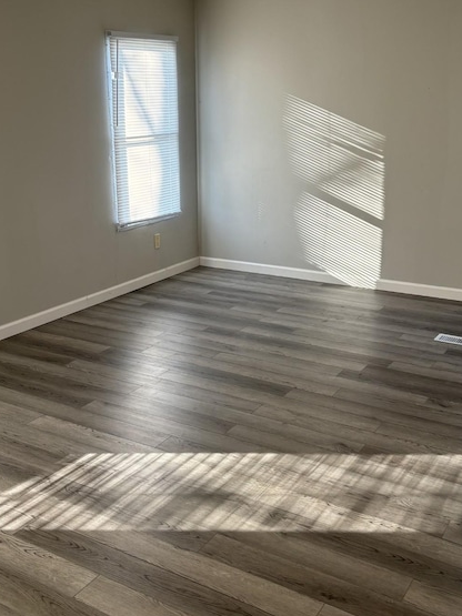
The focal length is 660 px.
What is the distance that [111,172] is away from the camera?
499 cm

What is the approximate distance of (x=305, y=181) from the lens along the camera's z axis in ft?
17.6

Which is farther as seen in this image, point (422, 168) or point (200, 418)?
point (422, 168)

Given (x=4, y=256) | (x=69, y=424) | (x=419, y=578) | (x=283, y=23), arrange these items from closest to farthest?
1. (x=419, y=578)
2. (x=69, y=424)
3. (x=4, y=256)
4. (x=283, y=23)

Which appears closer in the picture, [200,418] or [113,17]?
[200,418]

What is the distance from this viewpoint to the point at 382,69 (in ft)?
15.7

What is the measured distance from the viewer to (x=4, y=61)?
4021 millimetres

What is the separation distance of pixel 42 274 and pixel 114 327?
0.64 m

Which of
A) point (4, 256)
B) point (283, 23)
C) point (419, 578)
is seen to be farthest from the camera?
point (283, 23)

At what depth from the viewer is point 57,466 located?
9.22ft

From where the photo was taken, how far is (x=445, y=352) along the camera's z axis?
3.96 metres

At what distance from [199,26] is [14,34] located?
6.71 ft

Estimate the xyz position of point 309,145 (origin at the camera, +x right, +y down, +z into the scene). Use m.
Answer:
(0.63, -1.31, 5.26)

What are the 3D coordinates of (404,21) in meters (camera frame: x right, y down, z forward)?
(1.25, -2.05, 4.61)

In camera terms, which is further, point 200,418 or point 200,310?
point 200,310

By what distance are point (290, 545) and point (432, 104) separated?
3.48 m

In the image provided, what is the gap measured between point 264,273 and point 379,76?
6.29 ft

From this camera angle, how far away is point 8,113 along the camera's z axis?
4.11 meters

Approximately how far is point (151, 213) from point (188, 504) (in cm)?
334

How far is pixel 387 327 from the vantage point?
4.38 metres

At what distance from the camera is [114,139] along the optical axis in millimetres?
4957

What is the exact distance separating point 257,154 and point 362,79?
112cm

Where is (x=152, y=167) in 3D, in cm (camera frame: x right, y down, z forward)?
(-65, -117, 540)
